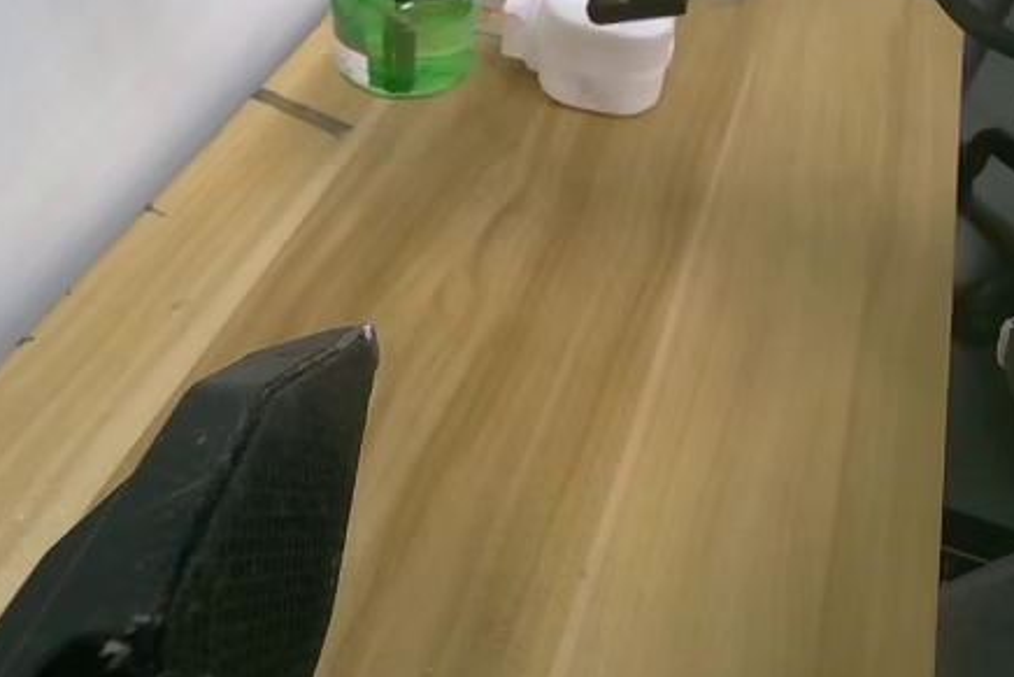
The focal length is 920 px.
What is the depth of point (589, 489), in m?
0.27
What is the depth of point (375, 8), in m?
0.26
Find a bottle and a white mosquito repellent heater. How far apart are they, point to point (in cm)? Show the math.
Bottle: at (398, 38), depth ~ 26.5 cm
White mosquito repellent heater: at (594, 59), depth ~ 39.5 cm
Offset across the image ~ 5.9 cm
Depth offset = 39.5 - 26.5 = 13.0 cm
Straight-line distance = sqrt(offset across the image**2 + depth offset**2) = sqrt(5.9**2 + 13.0**2) = 14.3 cm
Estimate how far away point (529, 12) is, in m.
0.41
